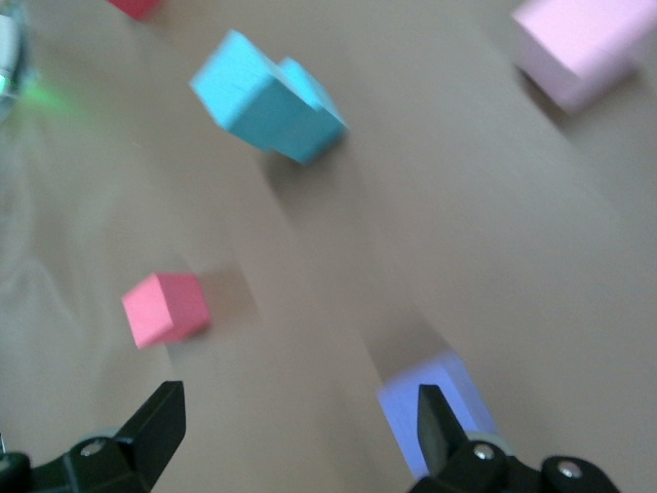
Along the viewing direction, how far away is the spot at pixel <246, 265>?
The spot at pixel <246, 265> lies at roughly 0.445 meters from the camera.
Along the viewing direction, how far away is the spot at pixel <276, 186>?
The spot at pixel <276, 186> lies at roughly 0.438 meters from the camera.
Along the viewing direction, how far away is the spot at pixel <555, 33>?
The spot at pixel <555, 33> lies at roughly 0.273 meters from the camera.
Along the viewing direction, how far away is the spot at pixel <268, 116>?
The spot at pixel <268, 116> lies at roughly 0.336 meters from the camera.
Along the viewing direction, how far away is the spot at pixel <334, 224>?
The spot at pixel <334, 224> lies at roughly 0.401 meters from the camera.
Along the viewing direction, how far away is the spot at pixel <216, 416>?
The spot at pixel <216, 416> lies at roughly 0.443 meters from the camera.
